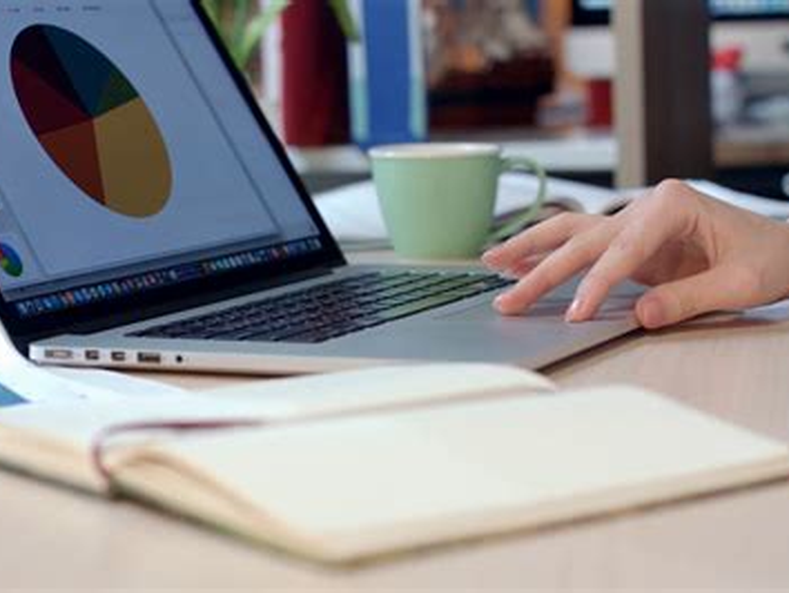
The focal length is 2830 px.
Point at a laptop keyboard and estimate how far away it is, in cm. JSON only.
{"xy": [333, 308], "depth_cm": 134.8}
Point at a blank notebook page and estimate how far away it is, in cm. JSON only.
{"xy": [478, 464], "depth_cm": 99.4}
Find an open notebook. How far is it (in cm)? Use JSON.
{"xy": [384, 453], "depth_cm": 99.6}
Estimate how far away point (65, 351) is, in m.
1.267
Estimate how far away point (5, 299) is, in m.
1.288
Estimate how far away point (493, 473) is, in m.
0.991
